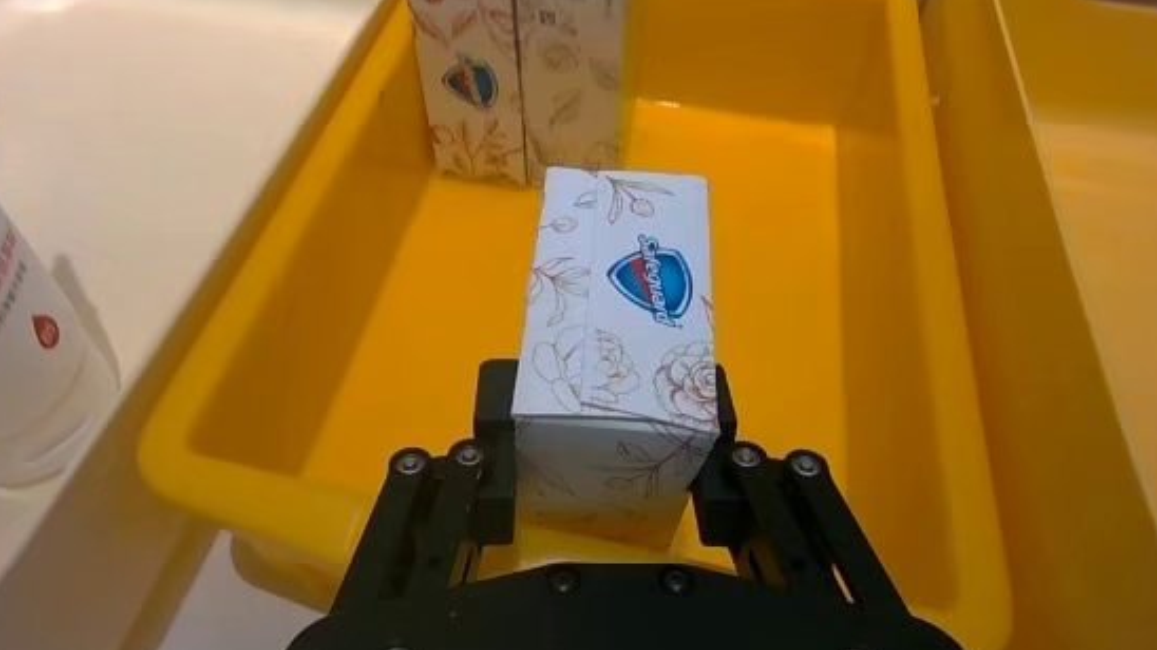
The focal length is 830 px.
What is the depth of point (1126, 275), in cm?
30.3
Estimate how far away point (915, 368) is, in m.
0.20
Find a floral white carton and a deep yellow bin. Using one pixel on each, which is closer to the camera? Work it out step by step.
Floral white carton: at (615, 389), depth ≈ 14.8 cm
Deep yellow bin: at (338, 353), depth ≈ 25.8 cm
Compare the depths: 14.8 < 25.8
Answer: floral white carton
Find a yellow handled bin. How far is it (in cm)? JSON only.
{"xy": [1075, 47], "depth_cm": 32.7}
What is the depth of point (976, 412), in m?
0.18
